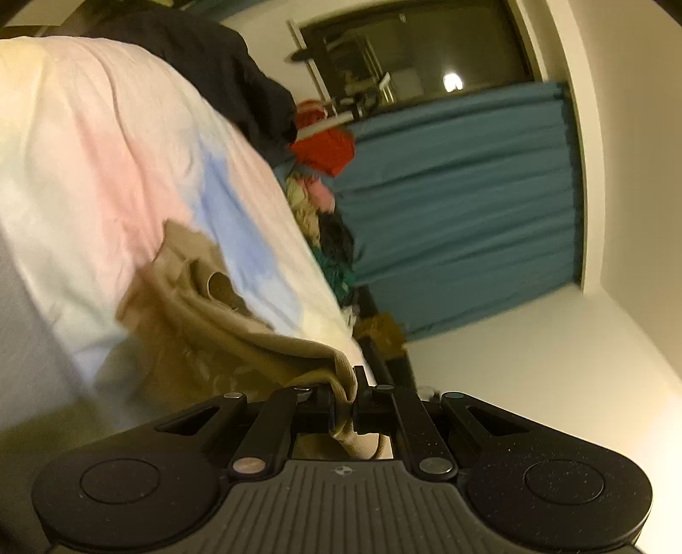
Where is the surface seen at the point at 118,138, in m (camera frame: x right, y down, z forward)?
(-0.261, -0.184, 0.266)

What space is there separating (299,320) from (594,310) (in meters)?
2.35

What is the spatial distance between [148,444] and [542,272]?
259.4 cm

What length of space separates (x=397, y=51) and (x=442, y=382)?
2.17m

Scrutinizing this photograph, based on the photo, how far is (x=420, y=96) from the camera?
64.77 inches

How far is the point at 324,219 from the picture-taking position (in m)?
1.60

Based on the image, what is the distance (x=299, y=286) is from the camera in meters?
0.73

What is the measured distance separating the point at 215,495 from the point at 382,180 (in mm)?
1830

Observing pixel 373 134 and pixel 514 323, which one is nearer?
pixel 373 134

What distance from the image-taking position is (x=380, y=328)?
2004mm

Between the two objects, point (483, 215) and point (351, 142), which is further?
point (483, 215)

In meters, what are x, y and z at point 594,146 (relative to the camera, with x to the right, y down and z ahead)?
(1.655, -0.994, 1.431)

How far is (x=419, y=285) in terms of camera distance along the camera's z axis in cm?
215.7

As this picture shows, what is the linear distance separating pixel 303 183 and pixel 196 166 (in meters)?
1.16

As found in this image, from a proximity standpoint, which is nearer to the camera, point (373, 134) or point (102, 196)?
point (102, 196)

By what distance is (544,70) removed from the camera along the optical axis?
52.63 inches

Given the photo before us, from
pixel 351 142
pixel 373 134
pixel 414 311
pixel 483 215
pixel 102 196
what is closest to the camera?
pixel 102 196

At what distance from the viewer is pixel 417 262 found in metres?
2.04

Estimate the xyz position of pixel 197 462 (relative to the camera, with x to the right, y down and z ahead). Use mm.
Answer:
(-32, 36, 58)

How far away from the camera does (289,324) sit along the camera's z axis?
0.64 metres

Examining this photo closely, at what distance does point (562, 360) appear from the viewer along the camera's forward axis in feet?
5.70

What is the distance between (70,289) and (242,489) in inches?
9.61

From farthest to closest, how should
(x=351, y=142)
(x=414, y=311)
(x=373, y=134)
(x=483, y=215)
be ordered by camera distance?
(x=414, y=311) > (x=483, y=215) > (x=373, y=134) > (x=351, y=142)
